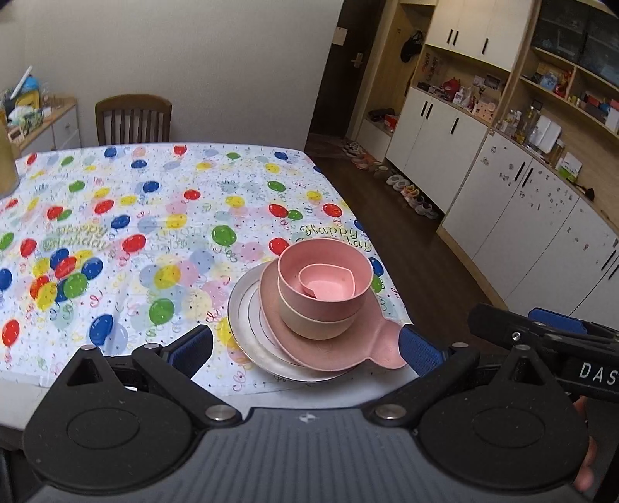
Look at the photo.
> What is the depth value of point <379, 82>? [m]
About 2.723 m.
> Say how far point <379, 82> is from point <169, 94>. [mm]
They're about 2463 mm apart.
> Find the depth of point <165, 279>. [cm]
The depth is 40.2 cm.
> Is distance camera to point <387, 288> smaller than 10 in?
Nope
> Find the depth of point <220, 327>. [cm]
Somewhere near 37.1 cm.
